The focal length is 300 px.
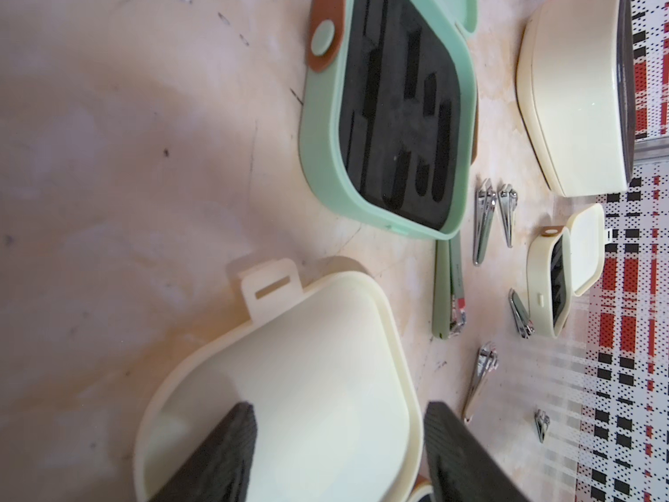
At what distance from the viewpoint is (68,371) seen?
0.232 feet

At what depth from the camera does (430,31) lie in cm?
15.4

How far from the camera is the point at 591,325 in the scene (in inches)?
26.05

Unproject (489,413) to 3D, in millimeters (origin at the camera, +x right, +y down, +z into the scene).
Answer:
(134, 131, 256)

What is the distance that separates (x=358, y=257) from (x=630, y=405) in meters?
0.792

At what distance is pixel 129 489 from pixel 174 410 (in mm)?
20

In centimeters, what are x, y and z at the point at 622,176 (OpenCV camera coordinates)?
(29.6, -7.2, 30.4)

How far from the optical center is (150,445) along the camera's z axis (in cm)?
8.2

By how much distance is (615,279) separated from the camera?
0.650 m

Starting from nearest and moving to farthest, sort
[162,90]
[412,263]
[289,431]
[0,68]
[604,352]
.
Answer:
[0,68] → [162,90] → [289,431] → [412,263] → [604,352]

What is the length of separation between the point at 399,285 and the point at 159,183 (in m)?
0.121

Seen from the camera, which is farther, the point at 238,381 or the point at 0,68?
the point at 238,381

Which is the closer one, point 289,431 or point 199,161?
point 199,161

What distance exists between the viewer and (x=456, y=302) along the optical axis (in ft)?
0.590

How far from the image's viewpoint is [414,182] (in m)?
0.147

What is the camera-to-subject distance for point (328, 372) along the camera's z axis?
127mm

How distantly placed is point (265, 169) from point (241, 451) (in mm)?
83

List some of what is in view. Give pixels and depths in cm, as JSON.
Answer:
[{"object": "mint case", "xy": [386, 103], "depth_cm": 13.1}]
